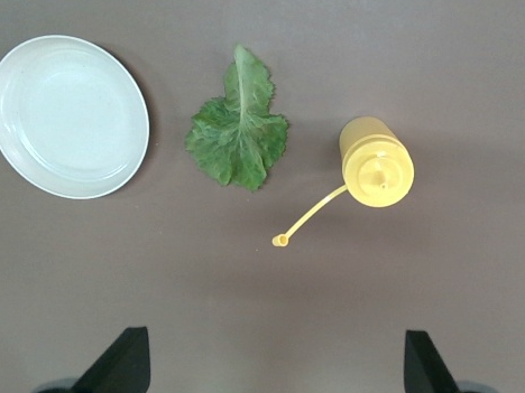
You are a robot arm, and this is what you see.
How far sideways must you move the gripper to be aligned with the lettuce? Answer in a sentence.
The lateral move that lines the hand up with the lettuce is 71mm to the left.
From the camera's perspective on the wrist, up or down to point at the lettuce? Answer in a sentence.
In this camera frame, the fingers aim at the lettuce once they move up.
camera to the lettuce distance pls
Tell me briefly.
From the lens, the lettuce is about 523mm away.
